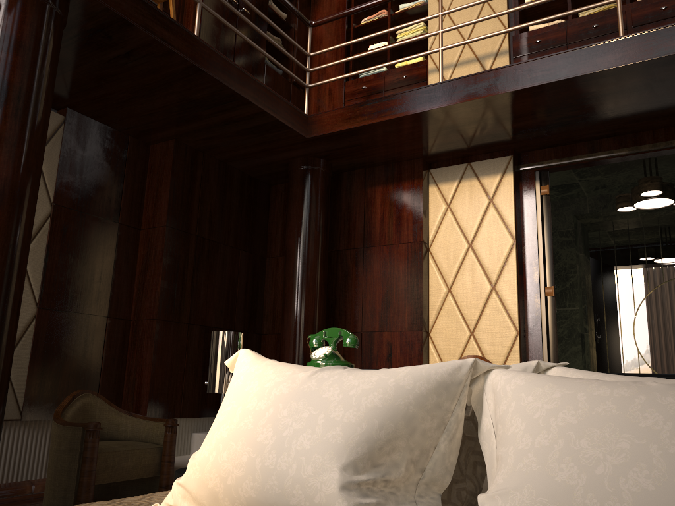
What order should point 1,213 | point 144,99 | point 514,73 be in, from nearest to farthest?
1. point 1,213
2. point 514,73
3. point 144,99

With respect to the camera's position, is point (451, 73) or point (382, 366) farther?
point (451, 73)

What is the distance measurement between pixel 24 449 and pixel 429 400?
3.04m

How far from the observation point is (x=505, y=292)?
12.2 feet

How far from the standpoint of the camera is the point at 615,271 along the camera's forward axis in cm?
518

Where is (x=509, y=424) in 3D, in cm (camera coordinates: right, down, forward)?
(23, 23, 77)

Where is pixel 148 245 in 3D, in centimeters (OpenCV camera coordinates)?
(-125, -5, 385)

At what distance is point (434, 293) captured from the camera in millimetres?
3963

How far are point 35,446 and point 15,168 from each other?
174cm

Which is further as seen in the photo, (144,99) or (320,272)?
(320,272)

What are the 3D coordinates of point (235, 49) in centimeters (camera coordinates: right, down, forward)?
(-75, -149, 428)

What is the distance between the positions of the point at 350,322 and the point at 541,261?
1359 millimetres

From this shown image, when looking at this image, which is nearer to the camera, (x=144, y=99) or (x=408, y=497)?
(x=408, y=497)

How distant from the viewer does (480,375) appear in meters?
0.93

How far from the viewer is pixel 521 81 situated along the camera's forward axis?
3.16 metres

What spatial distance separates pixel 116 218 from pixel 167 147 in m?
0.59

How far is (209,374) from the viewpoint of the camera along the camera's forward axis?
5.62 ft

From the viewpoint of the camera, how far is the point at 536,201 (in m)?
3.89

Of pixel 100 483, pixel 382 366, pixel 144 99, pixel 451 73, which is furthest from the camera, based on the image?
pixel 451 73

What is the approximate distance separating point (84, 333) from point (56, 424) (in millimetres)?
911

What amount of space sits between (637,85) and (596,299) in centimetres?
260

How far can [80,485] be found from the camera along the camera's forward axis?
98.7 inches

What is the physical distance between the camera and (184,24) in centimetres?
407
